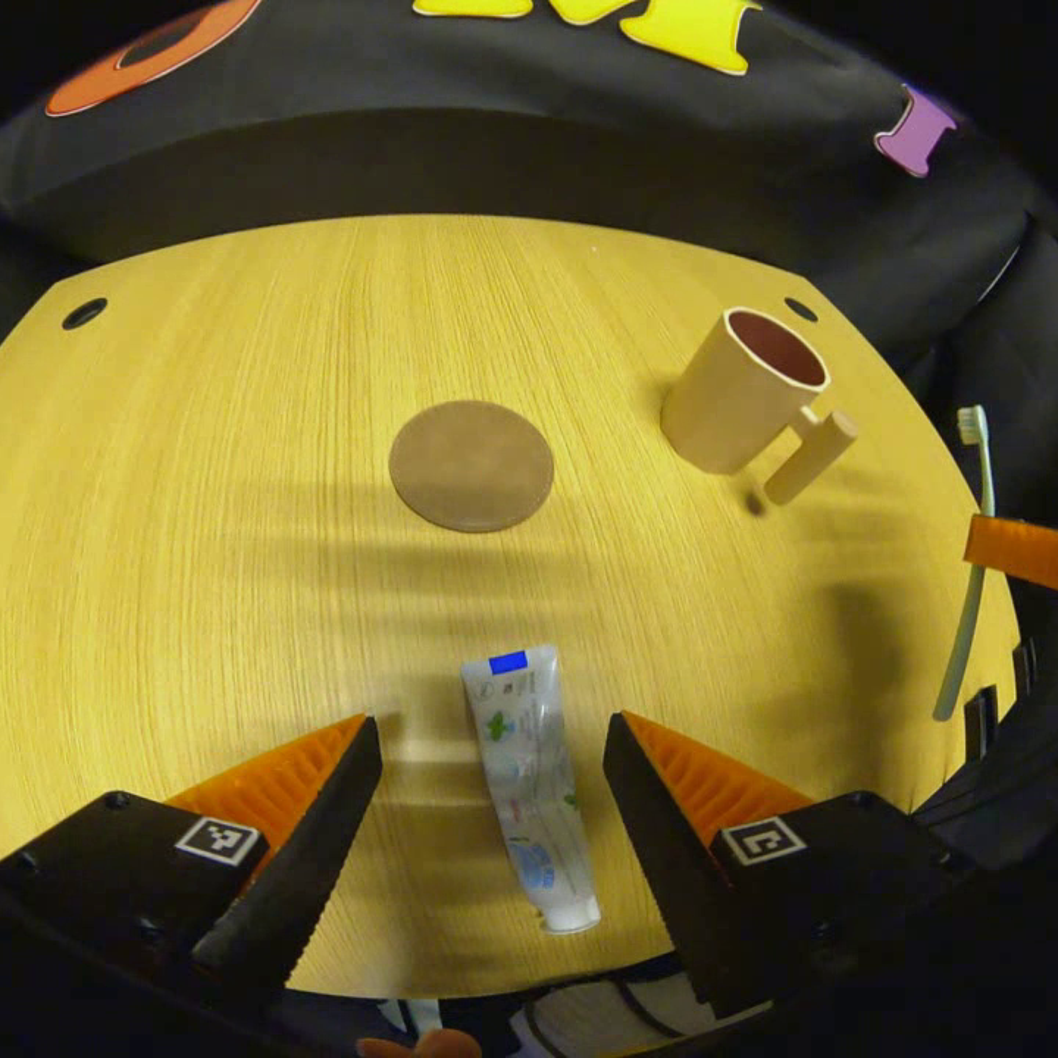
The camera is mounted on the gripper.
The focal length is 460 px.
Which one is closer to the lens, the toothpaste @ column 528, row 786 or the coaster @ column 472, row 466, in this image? The toothpaste.
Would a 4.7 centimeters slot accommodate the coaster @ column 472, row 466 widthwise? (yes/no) No.
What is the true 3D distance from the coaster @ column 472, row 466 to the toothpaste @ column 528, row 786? 17.9 centimeters.
